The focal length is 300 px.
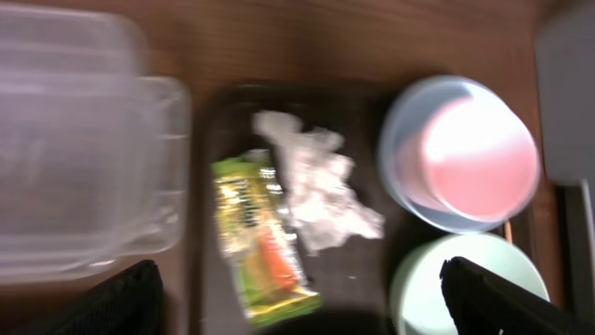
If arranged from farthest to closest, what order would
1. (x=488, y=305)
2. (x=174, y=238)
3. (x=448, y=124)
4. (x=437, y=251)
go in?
1. (x=174, y=238)
2. (x=437, y=251)
3. (x=448, y=124)
4. (x=488, y=305)

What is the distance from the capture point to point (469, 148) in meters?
0.20

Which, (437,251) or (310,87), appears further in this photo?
(310,87)

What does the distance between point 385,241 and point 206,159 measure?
0.553ft

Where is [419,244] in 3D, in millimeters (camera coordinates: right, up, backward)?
(107, -68, -268)

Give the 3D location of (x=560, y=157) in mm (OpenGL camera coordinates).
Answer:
(248, 10, -285)

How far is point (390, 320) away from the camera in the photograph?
25.6 cm

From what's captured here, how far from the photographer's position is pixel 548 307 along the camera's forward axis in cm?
6.3

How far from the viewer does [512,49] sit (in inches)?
12.26

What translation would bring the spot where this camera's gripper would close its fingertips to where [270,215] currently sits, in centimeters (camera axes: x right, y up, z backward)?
(-2.3, -0.4, -14.5)

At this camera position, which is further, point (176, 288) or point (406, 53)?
point (406, 53)

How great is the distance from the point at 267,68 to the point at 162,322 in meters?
0.23

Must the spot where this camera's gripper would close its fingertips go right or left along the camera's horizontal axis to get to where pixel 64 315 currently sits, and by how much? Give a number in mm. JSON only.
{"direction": "left", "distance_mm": 47}

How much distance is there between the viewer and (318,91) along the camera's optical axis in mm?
273

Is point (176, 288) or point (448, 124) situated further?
point (176, 288)

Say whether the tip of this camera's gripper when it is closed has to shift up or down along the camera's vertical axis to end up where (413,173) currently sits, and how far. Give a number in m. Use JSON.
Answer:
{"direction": "up", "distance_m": 0.030}

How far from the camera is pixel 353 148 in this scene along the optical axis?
0.27 m

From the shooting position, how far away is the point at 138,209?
0.784ft

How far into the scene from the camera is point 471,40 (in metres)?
0.31

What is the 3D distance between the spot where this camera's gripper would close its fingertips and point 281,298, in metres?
0.15

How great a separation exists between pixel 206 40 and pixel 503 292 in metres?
0.28

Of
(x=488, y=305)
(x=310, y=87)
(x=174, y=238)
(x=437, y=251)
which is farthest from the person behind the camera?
(x=310, y=87)

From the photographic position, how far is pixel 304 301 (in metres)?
0.23

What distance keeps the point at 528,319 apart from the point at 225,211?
8.34 inches

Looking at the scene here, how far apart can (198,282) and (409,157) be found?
18.6cm

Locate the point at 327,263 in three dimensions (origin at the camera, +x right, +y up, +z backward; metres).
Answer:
(0.023, -0.081, -0.255)

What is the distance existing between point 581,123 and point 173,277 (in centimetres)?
37.7
